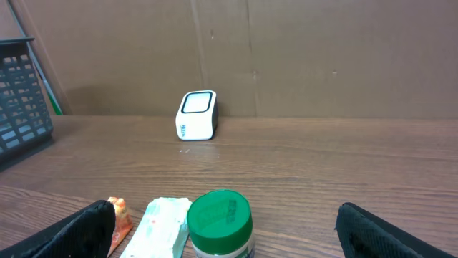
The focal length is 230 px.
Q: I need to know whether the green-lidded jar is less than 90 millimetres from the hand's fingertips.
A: no
